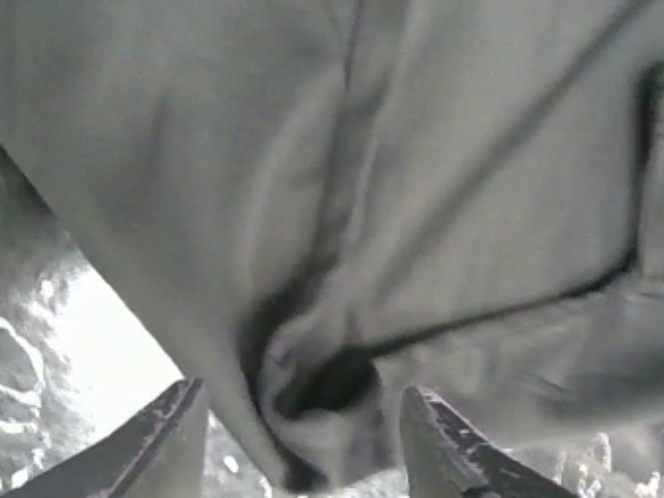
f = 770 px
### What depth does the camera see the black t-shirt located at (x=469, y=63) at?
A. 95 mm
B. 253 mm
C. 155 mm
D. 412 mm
B. 253 mm

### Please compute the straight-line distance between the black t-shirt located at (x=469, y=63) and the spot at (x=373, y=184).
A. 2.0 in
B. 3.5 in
A. 2.0 in

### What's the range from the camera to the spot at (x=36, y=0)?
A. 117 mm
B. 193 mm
B. 193 mm

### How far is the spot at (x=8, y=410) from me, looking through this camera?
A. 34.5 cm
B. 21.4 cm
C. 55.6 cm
B. 21.4 cm

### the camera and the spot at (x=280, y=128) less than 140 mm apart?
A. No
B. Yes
A. No

